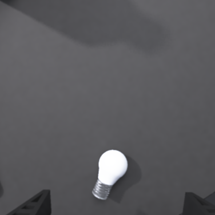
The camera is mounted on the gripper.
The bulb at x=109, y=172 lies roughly 2.0 in from the fingertips.
